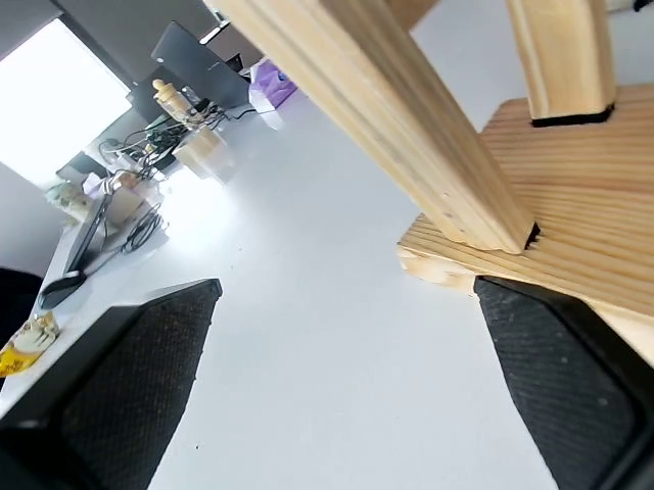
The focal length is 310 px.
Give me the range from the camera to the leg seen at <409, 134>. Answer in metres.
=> 0.10 metres
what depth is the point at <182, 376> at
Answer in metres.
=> 0.08 metres
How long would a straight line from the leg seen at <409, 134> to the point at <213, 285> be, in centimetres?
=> 8 centimetres
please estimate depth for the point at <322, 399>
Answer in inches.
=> 7 inches
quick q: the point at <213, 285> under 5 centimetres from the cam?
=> no
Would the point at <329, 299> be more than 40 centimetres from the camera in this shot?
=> no
